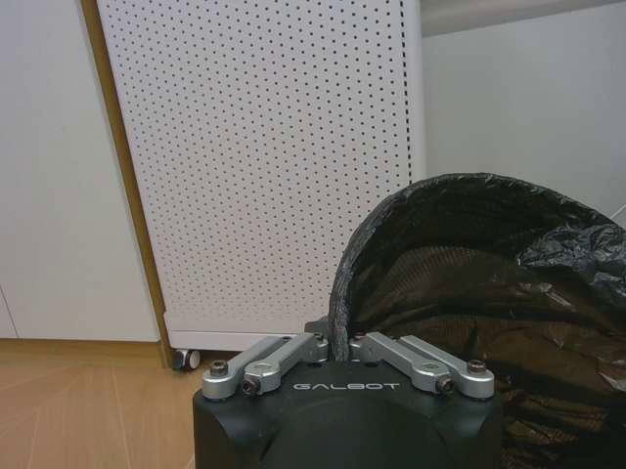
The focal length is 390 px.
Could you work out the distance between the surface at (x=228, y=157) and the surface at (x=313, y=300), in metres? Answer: Roughly 0.313 m.
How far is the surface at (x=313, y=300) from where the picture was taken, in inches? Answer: Roughly 29.4 in.
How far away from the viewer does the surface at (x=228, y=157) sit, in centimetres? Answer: Roughly 70.8 cm.
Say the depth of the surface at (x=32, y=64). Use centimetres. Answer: Roughly 73.6 cm.
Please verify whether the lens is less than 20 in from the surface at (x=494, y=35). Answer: No.
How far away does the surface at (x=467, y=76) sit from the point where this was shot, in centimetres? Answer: Roughly 97.4 cm.
